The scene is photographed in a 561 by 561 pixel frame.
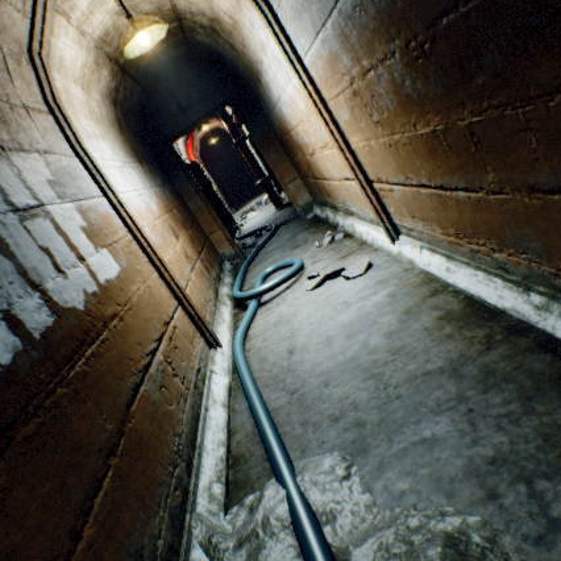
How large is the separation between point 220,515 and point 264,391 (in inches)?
35.7

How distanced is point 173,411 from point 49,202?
4.17ft

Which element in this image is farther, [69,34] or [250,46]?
[250,46]

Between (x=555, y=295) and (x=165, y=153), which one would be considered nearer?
(x=555, y=295)

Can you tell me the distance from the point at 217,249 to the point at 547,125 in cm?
575

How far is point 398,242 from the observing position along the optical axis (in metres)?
3.29

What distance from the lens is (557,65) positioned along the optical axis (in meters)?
1.09

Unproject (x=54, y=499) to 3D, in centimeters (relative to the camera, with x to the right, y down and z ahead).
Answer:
(-64, 61, 113)

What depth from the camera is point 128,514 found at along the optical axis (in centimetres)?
139

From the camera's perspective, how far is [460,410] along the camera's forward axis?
5.65ft

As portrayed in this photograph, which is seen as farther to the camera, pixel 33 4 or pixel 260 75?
pixel 260 75

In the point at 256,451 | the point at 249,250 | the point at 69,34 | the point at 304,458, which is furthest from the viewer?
the point at 249,250

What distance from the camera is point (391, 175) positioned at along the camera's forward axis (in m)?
2.66

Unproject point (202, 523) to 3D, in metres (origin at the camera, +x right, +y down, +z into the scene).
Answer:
(-0.32, 0.97, 1.69)

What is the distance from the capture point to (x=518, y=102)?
1291 mm

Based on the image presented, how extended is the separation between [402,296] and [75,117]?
9.51ft

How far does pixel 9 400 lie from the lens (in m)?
1.16

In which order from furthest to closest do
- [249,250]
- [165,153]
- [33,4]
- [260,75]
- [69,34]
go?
[249,250]
[165,153]
[260,75]
[69,34]
[33,4]

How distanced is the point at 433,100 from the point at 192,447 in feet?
6.23

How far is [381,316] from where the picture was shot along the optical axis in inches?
106

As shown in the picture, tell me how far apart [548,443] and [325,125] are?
2381mm

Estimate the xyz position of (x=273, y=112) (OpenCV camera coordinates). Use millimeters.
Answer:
(-113, -2110, 5245)

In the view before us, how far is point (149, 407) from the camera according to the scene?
1.91 m
